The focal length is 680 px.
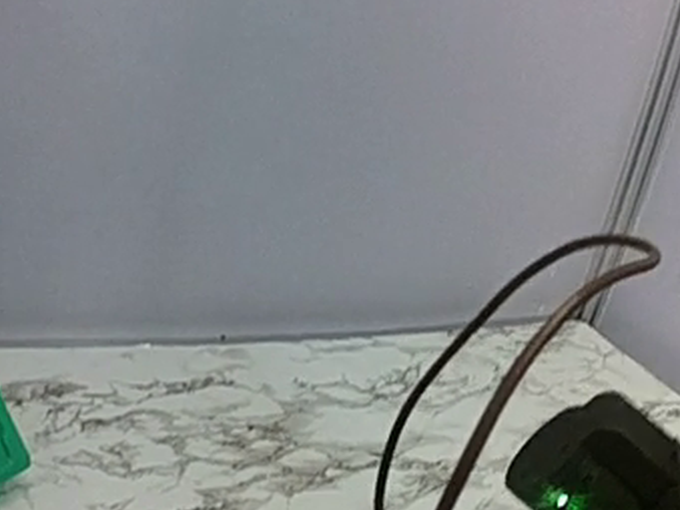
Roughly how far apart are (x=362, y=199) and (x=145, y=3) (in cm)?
30.9

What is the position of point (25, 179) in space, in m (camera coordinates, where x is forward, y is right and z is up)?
(0.572, -0.289, 0.064)

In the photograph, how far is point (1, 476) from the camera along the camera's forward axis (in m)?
0.421

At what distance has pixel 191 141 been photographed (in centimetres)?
62.2

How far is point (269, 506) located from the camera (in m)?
0.499

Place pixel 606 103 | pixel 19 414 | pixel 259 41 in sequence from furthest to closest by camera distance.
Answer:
pixel 606 103 → pixel 259 41 → pixel 19 414

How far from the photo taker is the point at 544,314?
0.935 meters

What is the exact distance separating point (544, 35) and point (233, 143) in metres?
0.378

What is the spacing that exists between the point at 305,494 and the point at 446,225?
0.385 metres

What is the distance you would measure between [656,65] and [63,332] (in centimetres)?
80.5

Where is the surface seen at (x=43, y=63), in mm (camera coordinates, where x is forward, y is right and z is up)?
(534, -260, 160)

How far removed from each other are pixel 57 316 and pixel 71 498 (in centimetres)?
23.5

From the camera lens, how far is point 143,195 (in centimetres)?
62.6

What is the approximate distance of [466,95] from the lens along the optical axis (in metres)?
0.723

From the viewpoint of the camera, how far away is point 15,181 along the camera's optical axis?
56.9cm

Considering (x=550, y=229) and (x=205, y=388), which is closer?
(x=205, y=388)

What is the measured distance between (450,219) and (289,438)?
338mm

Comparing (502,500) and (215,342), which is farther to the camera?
(215,342)

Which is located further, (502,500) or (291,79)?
(291,79)

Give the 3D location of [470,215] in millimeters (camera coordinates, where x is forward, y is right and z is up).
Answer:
(799, 156, 46)

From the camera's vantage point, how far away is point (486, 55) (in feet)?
2.325

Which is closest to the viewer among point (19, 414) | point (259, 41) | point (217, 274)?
point (19, 414)

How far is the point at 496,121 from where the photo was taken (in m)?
0.753
